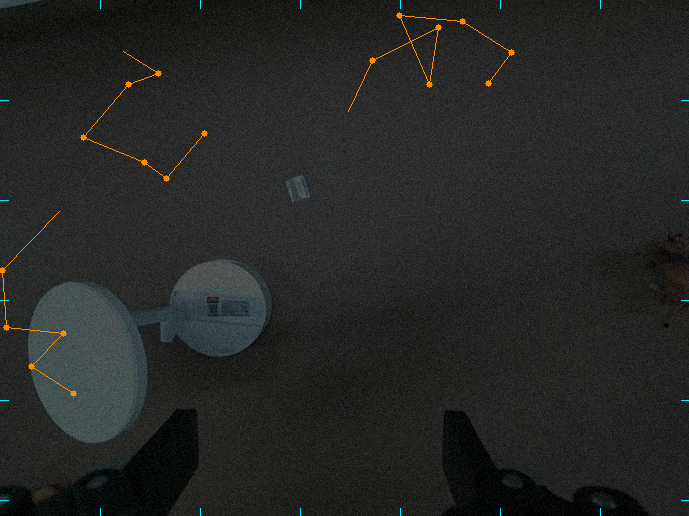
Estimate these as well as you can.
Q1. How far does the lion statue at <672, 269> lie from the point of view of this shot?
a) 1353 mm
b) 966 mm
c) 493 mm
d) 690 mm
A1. c) 493 mm

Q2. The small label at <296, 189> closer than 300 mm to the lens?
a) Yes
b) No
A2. b) No

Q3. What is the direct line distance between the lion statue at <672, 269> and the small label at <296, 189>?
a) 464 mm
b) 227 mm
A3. a) 464 mm

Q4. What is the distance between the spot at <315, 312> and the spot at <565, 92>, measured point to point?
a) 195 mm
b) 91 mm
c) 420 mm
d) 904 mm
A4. c) 420 mm

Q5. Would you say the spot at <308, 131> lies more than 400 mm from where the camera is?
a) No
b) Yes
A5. b) Yes

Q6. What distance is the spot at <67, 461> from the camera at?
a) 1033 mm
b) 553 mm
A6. b) 553 mm

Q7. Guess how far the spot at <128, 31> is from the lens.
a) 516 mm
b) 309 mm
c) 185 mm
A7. a) 516 mm

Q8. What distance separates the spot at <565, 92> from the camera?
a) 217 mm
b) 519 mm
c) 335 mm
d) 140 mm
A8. b) 519 mm

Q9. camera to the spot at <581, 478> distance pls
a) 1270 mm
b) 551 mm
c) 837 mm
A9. b) 551 mm

